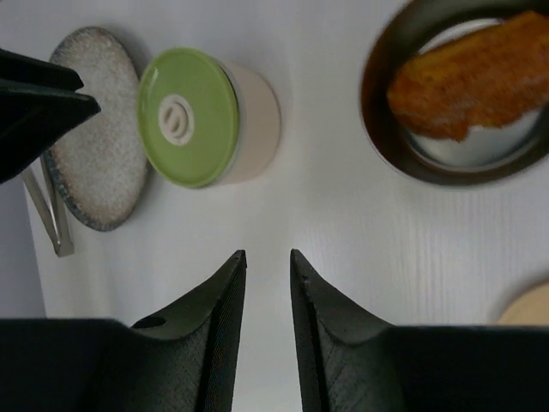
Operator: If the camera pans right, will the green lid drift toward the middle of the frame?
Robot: No
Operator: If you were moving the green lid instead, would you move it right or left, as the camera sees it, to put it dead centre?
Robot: Right
